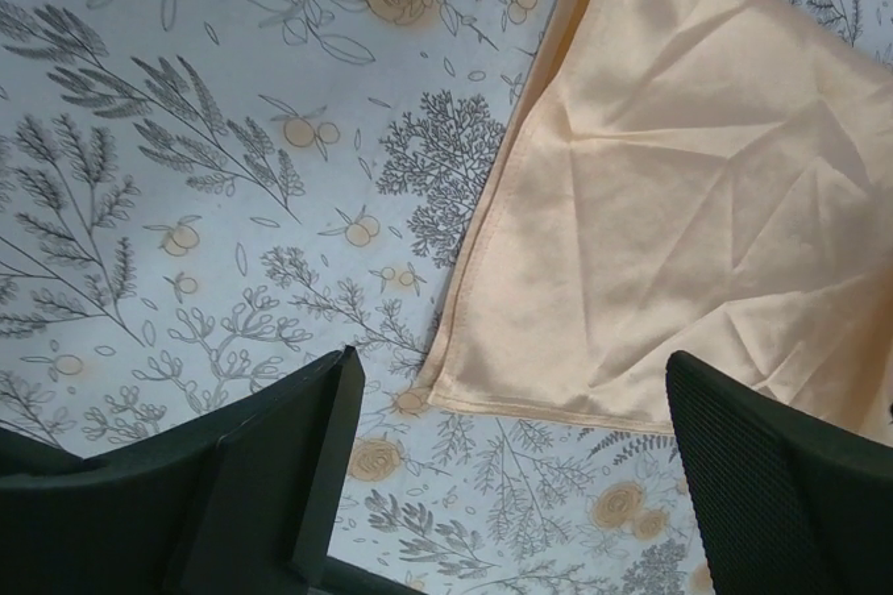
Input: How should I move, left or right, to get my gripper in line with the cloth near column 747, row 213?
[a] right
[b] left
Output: [a] right
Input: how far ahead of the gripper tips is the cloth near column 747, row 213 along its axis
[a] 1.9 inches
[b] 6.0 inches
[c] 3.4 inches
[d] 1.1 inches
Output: [b] 6.0 inches
